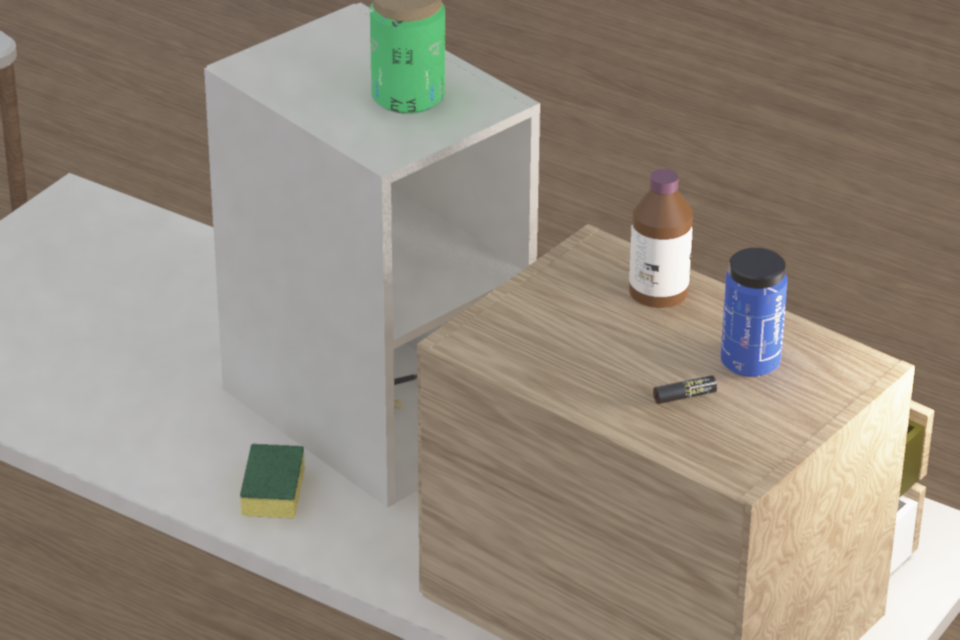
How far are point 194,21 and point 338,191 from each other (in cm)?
246.1

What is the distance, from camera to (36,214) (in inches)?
151.90

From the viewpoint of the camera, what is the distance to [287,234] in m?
3.275

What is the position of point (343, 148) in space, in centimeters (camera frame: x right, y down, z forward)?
(-15.0, -18.9, 312.9)

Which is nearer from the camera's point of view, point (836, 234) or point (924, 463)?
point (924, 463)

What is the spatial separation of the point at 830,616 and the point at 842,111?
2342mm

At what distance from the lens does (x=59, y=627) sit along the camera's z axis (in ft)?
13.420

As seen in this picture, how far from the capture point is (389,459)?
130.25 inches

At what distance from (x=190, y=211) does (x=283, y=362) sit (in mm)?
1635

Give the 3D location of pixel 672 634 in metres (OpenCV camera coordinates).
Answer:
(0.201, 0.328, 2.966)

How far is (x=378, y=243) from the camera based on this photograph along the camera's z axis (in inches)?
123.55

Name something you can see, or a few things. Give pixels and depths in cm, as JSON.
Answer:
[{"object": "sponge", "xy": [272, 481], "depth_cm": 333.1}, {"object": "battery", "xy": [685, 389], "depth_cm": 293.5}]

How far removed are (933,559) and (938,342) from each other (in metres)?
1.445

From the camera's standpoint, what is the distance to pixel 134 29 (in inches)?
217.29

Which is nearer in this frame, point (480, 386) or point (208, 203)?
point (480, 386)

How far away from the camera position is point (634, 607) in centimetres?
298.6

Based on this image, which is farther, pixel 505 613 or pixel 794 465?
pixel 505 613

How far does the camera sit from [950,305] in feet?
15.643
